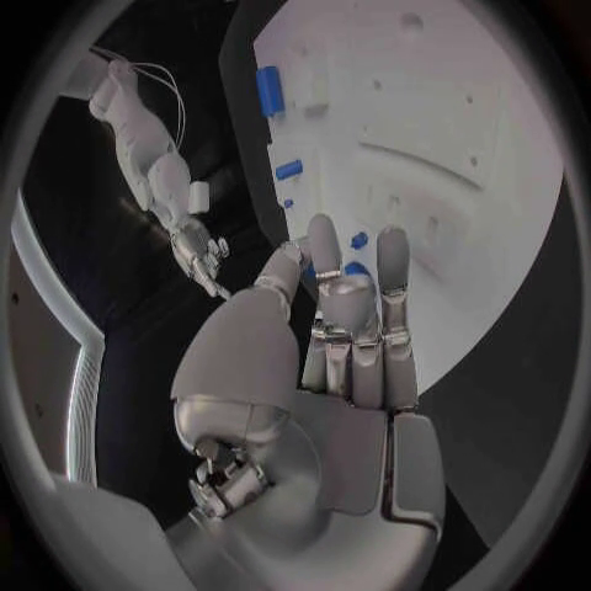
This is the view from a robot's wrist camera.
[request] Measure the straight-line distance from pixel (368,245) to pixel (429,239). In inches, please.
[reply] 3.0
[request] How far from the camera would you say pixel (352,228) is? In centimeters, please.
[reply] 19.0
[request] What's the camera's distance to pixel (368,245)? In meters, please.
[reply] 0.180
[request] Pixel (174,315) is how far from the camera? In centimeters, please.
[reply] 91.1
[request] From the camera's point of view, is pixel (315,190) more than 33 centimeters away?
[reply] no
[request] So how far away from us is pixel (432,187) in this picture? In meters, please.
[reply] 0.087
